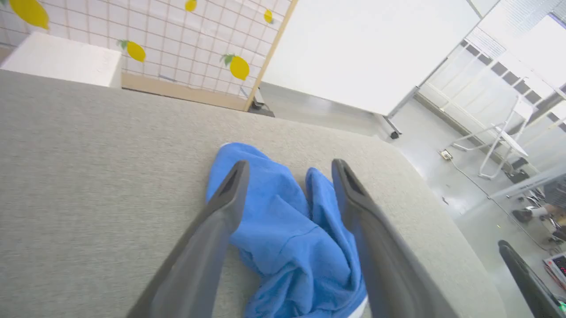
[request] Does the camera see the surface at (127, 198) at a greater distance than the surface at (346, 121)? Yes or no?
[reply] No
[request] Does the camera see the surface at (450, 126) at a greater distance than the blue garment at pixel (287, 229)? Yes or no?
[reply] Yes
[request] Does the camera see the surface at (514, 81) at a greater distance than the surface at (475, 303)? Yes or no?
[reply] Yes
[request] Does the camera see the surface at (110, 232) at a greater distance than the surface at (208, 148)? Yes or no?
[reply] No
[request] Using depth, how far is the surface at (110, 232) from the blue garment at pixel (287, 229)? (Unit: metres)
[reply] 0.15
